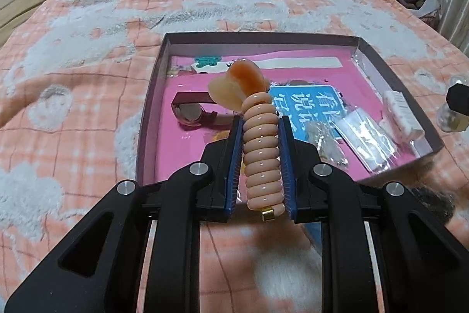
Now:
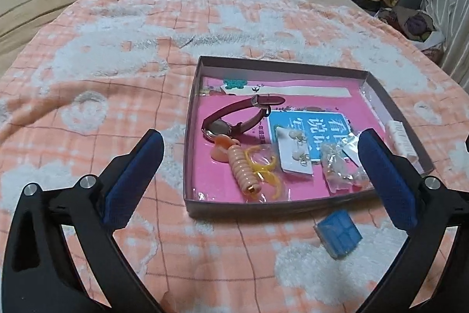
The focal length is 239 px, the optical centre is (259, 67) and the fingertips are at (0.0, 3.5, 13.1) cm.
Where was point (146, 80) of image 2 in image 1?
[110, 66]
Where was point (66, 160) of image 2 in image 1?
[32, 161]
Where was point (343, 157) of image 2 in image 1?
[335, 137]
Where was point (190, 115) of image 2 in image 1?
[150, 99]
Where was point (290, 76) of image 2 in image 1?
[271, 47]
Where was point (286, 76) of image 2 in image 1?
[266, 48]
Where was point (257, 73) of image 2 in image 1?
[232, 47]
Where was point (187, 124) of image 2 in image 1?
[145, 109]
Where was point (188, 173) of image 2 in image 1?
[146, 165]
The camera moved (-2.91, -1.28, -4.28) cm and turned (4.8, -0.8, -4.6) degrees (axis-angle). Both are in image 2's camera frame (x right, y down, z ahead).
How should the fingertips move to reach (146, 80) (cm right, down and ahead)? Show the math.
Same point in image 1: (110, 66)
Lens distortion: too large to triangulate
Estimated depth ≈ 31.1 cm
Right of the camera ≈ -16.1 cm
Down from the camera ≈ 1.9 cm
Offset = (right, down, depth) - fingertips = (-16.1, 1.9, 31.1) - (0.0, 3.5, 13.1) = (-16.1, -1.6, 18.0) cm
Between the fingers? no
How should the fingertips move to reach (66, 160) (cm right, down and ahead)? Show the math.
Same point in image 1: (32, 161)
Lens distortion: too large to triangulate
Estimated depth ≈ 18.7 cm
Right of the camera ≈ -21.9 cm
Down from the camera ≈ 10.6 cm
Offset = (right, down, depth) - fingertips = (-21.9, 10.6, 18.7) - (0.0, 3.5, 13.1) = (-21.9, 7.1, 5.6) cm
Between the fingers? no
